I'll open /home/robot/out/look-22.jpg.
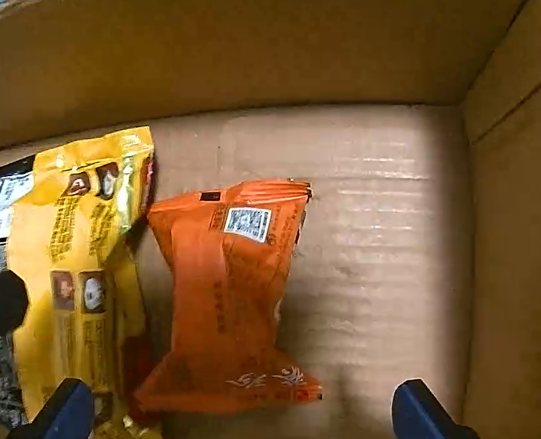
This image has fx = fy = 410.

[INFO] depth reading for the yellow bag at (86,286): 153 millimetres.
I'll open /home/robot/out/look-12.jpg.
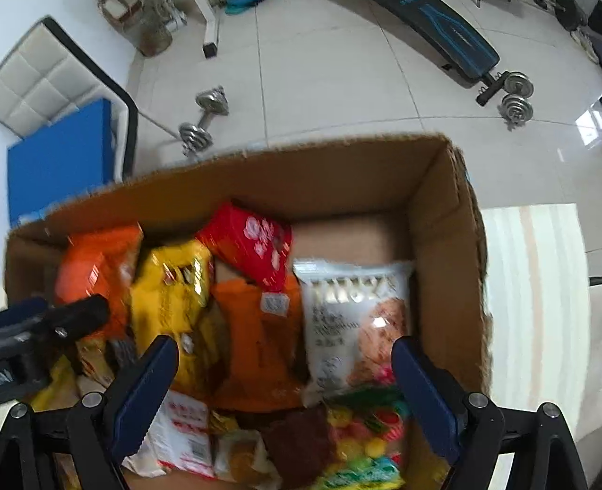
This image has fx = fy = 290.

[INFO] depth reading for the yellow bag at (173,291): 194 millimetres.
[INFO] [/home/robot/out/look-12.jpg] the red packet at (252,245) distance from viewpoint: 175 millimetres.
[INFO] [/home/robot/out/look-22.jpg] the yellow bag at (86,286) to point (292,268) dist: 89 millimetres.
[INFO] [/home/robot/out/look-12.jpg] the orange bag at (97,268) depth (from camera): 162 millimetres.
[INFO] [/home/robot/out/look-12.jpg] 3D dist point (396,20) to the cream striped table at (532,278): 1418 millimetres.
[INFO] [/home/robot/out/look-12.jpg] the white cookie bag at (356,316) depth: 176 millimetres.
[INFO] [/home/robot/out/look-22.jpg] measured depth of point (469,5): 103 millimetres.
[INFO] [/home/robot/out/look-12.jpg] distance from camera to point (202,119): 1064 millimetres.
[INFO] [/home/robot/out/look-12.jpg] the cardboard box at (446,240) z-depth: 130 millimetres.
